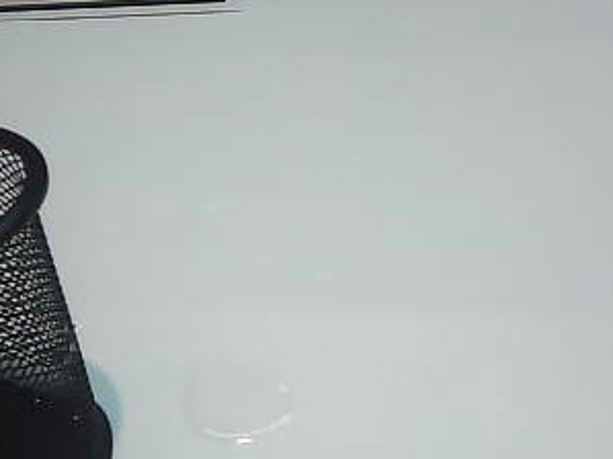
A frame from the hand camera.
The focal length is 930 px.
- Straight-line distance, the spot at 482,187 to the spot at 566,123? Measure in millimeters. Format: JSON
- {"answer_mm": 72}
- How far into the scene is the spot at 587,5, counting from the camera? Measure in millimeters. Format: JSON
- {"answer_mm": 585}
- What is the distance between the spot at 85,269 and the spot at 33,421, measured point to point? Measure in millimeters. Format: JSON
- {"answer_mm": 131}
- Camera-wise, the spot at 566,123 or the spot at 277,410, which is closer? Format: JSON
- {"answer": "spot at 277,410"}
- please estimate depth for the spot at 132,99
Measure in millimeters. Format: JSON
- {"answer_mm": 520}
